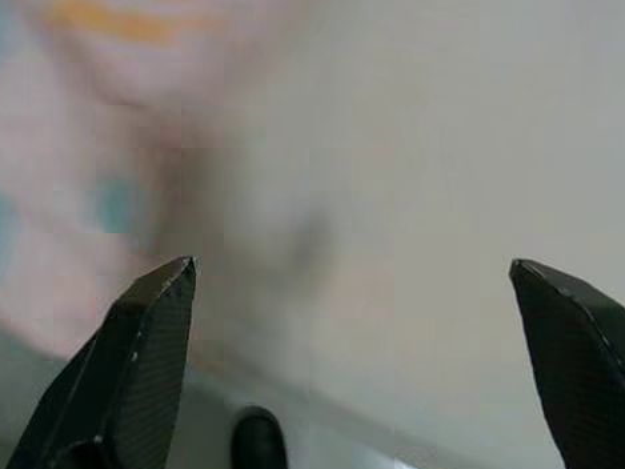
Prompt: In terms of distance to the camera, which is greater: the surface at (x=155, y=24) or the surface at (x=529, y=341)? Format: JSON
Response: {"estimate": "surface at (x=155, y=24)"}

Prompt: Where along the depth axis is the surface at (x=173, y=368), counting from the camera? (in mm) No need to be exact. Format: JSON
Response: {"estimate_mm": 94}

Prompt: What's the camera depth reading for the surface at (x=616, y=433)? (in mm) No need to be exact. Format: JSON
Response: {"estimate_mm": 76}

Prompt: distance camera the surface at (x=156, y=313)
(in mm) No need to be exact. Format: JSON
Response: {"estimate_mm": 86}

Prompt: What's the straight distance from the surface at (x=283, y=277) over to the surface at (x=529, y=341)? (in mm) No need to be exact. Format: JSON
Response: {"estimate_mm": 215}

